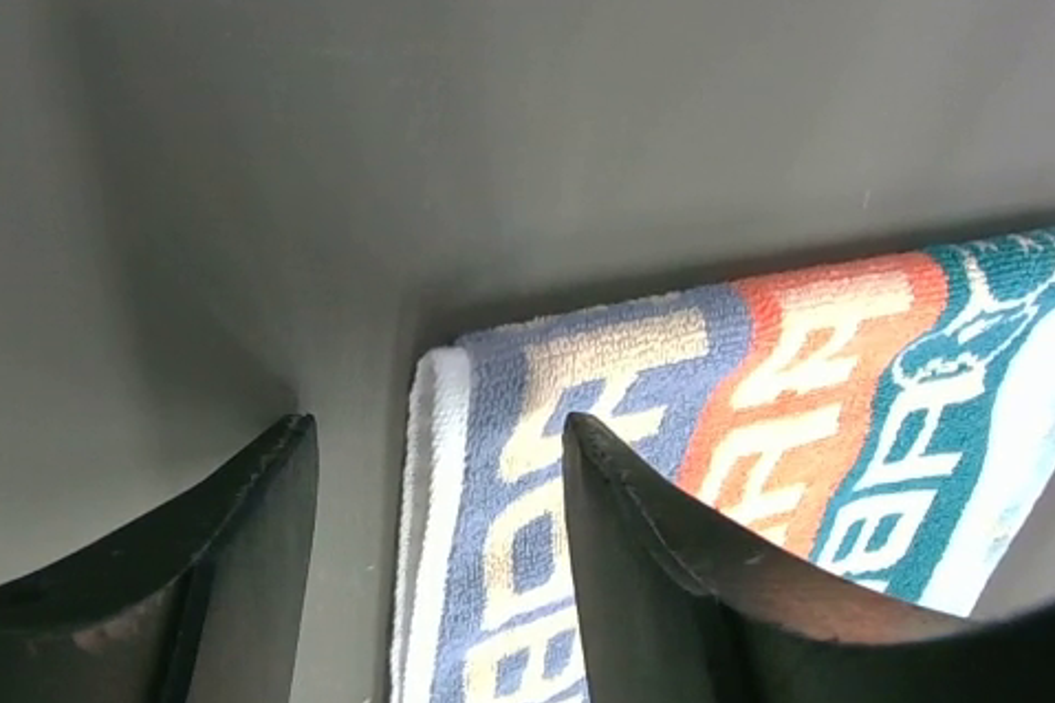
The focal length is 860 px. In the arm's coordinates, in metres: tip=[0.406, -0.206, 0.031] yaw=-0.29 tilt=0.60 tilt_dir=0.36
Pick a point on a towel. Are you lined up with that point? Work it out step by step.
Towel: at (877, 411)
Spot straight below the gripper: (404, 398)
Offset right in the picture ≈ 0.132 m
Offset up in the picture ≈ -0.042 m
Picture right, in the arm's axes = (cos(yaw), sin(yaw)) = (cos(-0.29), sin(-0.29)) = (0.958, -0.286)
Picture up, in the arm's axes = (-sin(yaw), cos(yaw)) = (0.286, 0.958)
Move = offset right · picture right + offset up · picture up = 0.132 · (0.958, -0.286) + (-0.042) · (0.286, 0.958) = (0.114, -0.078) m
Target = tip + move = (0.406, -0.206) + (0.114, -0.078) = (0.520, -0.284) m
Length of the move = √(0.114² + (-0.078)²) = 0.138 m
Lined up (within 0.02 m)? 0.138 ≥ 0.02, so no
